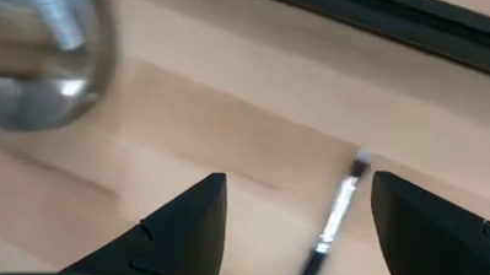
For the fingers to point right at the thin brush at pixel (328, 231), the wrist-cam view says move down.
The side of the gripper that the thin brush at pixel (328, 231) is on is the right.
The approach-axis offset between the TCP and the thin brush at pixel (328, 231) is 73 mm.
